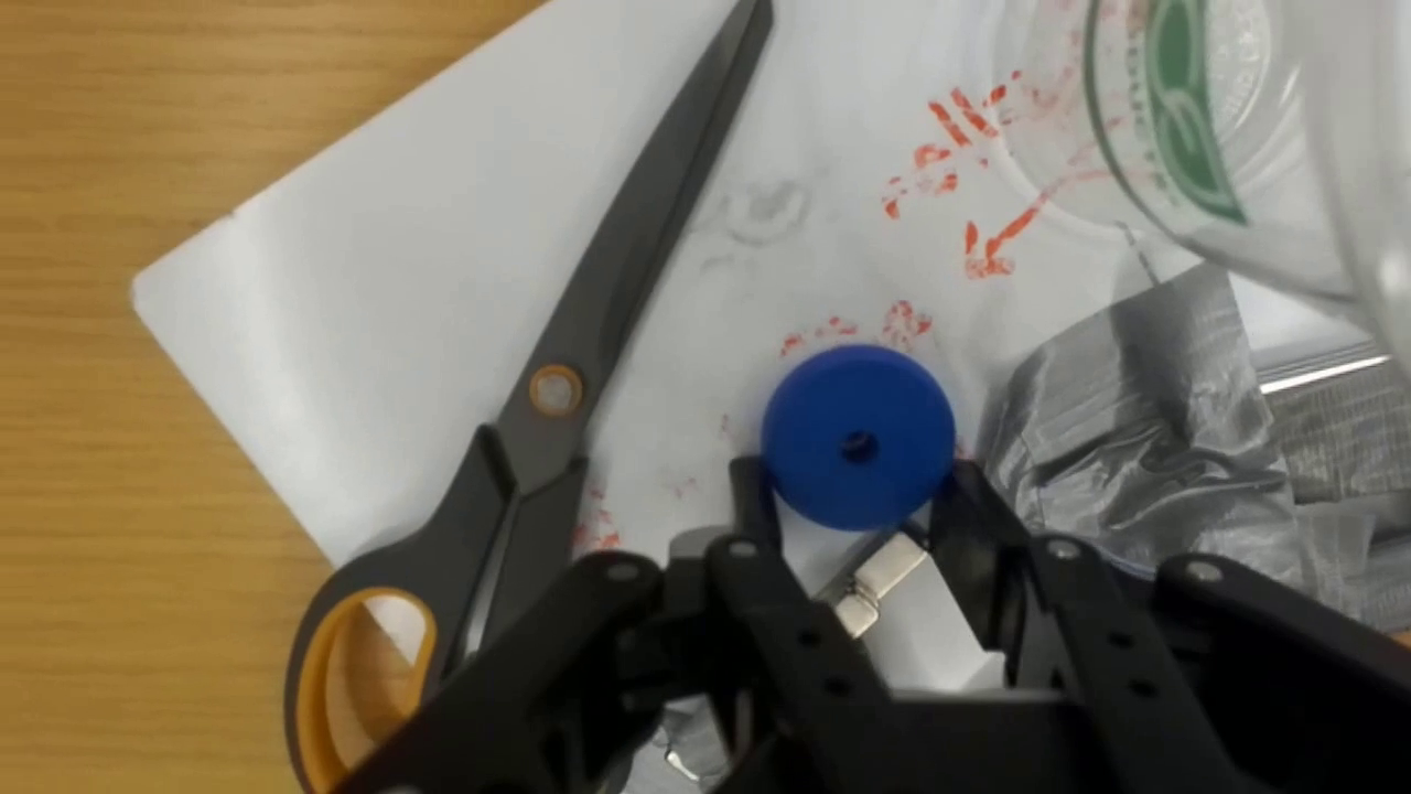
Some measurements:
0.02 m wide hole, the blue token at pixel <857, 397> pass or not -> no
Please tell me the depth of the whiteboard at pixel <332, 287> as seen from the camera. -> 0.160 m
How much distance lies between the whiteboard at pixel <332, 287> and the blue token at pixel <857, 397>, point to point? -> 0.105 m
